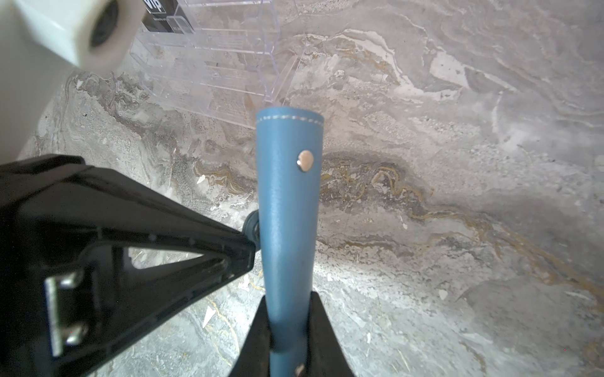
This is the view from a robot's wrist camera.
Query: How far does the camera sit from pixel [534, 271]?
a. 13.0cm
b. 8.2cm
c. 5.2cm
Result: a. 13.0cm
Query: In the actual world, pixel [420, 175] is how far from pixel [189, 352]?
a. 25.5cm
b. 41.2cm
Result: a. 25.5cm
Query: how far away is pixel [482, 135] from the camera in this shot
a. 25.1cm
b. 15.4cm
c. 5.8cm
d. 9.5cm
Result: b. 15.4cm
Query: Depth reading at pixel [365, 216]?
a. 17.1cm
b. 10.5cm
Result: a. 17.1cm
Query: Pixel [482, 135] and pixel [534, 271]: distance?
a. 8.8cm
b. 21.2cm
c. 13.6cm
d. 33.0cm
Result: a. 8.8cm
Query: How much distance separates the camera from pixel [287, 133]?
a. 13.1cm
b. 6.5cm
Result: b. 6.5cm
Query: Please tell me the depth of pixel [189, 352] as seen from the camera.
a. 38.6cm
b. 20.1cm
Result: b. 20.1cm
